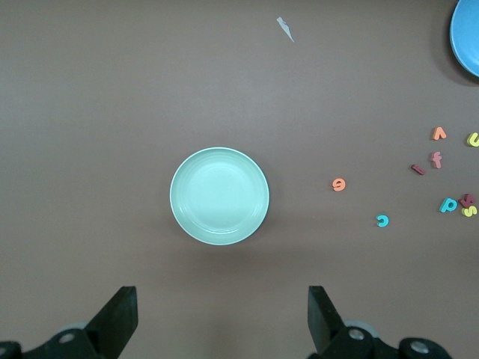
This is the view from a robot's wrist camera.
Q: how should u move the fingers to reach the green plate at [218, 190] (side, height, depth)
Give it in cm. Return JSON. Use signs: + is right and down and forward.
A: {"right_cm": -3.7, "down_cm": -0.9, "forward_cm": 43.0}
